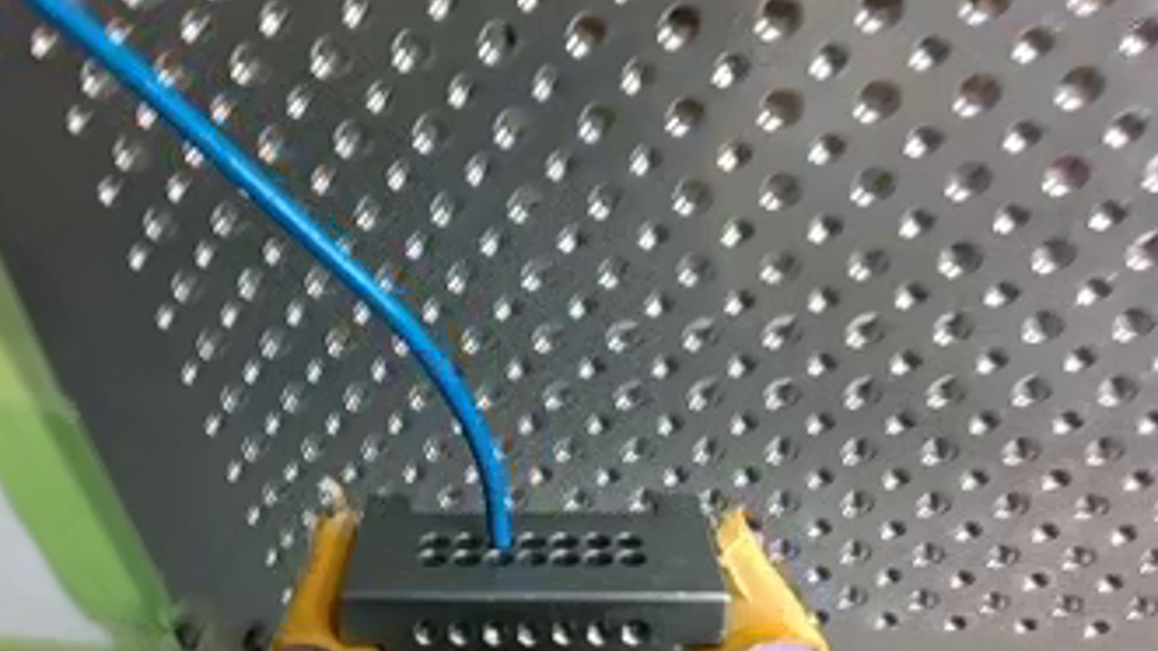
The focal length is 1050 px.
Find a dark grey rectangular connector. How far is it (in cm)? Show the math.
Pixel: (606, 589)
Opposite edges: (348, 581), (722, 581)
Span in the image = 722 - 348 = 374 px
Physical span ≈ 4.4 cm
Distance = focal length × physical span / span in the image = 1050 × 4.4 / 374 = 12.4 cm
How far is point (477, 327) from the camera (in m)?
0.288
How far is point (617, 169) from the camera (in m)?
0.249
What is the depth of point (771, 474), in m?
0.302
